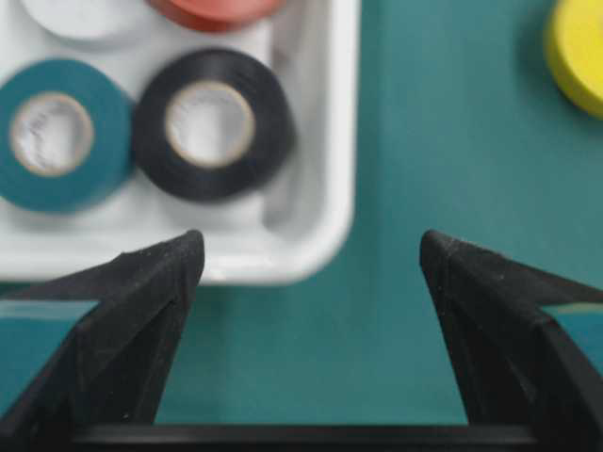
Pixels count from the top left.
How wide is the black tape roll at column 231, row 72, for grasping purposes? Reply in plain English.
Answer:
A gripper closing on the black tape roll at column 231, row 72 needs an opening of about 69 mm.
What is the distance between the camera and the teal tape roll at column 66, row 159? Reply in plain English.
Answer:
The camera depth at the teal tape roll at column 66, row 159 is 284 mm.
